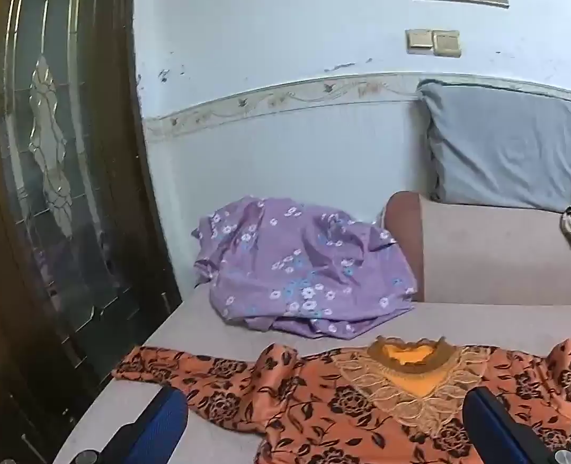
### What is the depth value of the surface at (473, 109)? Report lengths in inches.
29.2

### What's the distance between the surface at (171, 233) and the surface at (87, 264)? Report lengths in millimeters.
392

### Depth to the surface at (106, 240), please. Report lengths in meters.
0.965

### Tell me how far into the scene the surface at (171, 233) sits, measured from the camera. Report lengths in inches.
48.3

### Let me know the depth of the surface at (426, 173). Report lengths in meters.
0.933

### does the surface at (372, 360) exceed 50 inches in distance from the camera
No

